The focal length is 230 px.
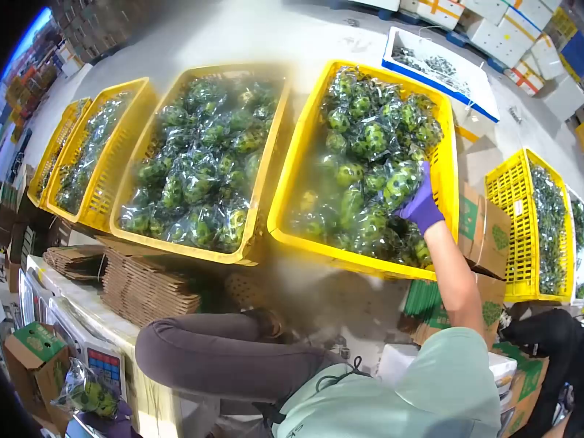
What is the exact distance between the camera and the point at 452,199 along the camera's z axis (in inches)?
17.24

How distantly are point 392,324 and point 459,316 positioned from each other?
0.434 meters

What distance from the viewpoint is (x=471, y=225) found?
0.531 metres

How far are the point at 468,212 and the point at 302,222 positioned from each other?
0.535 meters

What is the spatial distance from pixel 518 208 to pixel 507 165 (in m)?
0.214

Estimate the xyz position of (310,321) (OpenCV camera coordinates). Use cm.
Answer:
(5.4, 32.5, 66.2)

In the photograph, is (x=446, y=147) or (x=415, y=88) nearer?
(x=446, y=147)

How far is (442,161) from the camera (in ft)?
1.653

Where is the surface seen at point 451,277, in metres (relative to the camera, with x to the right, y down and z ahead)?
(0.258, 0.096, 0.291)

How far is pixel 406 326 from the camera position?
58.4 cm

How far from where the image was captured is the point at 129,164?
18.65 inches

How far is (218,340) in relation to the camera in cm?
33.9

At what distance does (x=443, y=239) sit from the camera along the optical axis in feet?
1.062

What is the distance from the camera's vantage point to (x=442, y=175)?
19.29 inches

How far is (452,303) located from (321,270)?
448 mm

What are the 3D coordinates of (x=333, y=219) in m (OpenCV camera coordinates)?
(0.095, 0.000, 0.508)

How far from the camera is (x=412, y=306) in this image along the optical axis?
1.993 feet

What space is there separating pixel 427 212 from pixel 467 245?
0.321 meters

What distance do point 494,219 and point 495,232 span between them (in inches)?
2.01
